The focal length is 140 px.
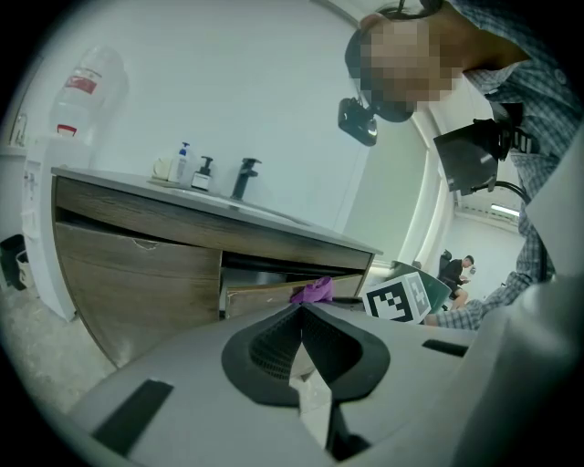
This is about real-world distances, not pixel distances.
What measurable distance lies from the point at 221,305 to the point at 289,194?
60.3 cm

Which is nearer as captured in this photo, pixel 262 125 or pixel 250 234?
pixel 250 234

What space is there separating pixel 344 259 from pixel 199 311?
35.1 cm

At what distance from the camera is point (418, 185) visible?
1654mm

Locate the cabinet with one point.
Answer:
(137, 275)

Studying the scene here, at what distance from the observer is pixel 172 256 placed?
0.179 meters

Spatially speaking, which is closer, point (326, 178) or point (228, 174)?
point (228, 174)

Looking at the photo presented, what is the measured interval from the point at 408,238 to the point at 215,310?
2.677 metres

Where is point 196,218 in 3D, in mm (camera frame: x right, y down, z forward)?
(-148, -22, 181)

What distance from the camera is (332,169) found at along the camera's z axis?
2.545ft

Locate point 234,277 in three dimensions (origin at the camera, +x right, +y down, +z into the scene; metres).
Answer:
(-0.116, 0.086, 0.246)

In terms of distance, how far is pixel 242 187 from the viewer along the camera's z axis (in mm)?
539

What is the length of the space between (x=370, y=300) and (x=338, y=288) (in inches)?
7.46

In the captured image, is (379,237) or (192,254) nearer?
(192,254)

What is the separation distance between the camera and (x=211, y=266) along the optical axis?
0.214 metres

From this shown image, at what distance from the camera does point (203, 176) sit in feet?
1.603

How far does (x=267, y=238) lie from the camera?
0.785 ft

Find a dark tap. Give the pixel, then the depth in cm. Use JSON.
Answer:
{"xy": [244, 179], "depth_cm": 52.8}

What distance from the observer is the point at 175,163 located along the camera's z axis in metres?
0.430
